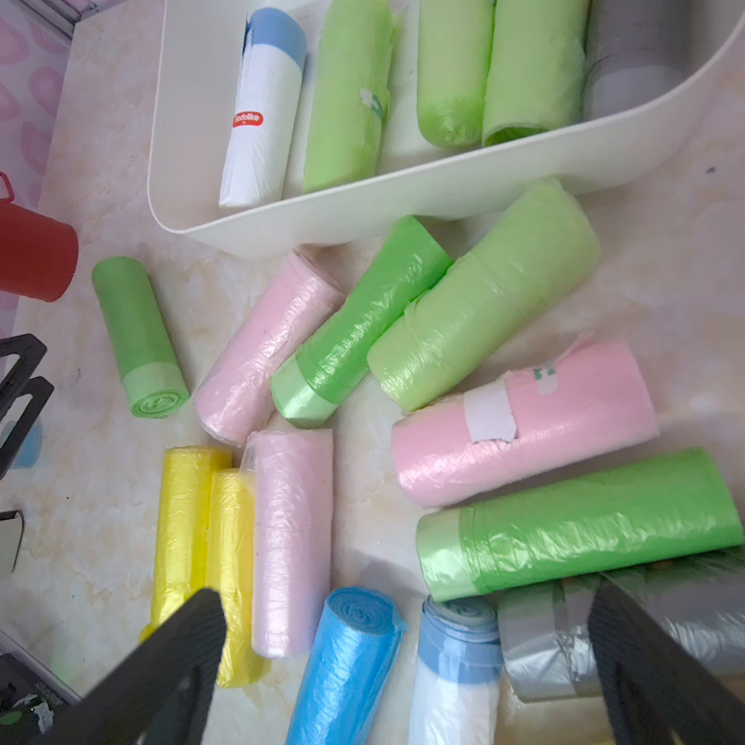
(1) If the items were numbered upward starting from the bottom of the picture, which of the green roll seen at 650,510 or the blue cap seen at 274,29 gets the smaller number?
Solution: the green roll
(2) If a background remover erased everything farther away than the nearer of the green roll seen at 650,510 and the blue cap seen at 274,29, would the green roll seen at 650,510 survive?
Solution: yes
(3) After rotating this photo by 360 degrees, is the blue cap seen at 274,29 to the left or right of the green roll seen at 650,510?
Solution: left
(4) If this photo were flipped left to right, would the blue cap seen at 274,29 appear to the right or left of the green roll seen at 650,510?
Solution: right
